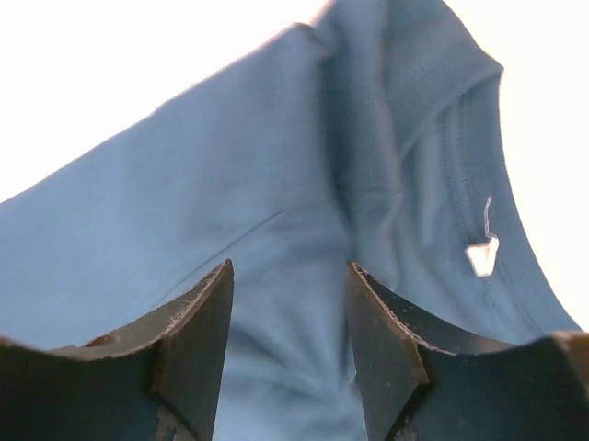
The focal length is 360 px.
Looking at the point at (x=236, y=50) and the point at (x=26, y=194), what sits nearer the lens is the point at (x=236, y=50).
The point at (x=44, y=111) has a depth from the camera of 8.2 in.
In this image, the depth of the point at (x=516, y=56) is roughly 6.5 in.
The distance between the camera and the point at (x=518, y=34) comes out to 6.5 in.
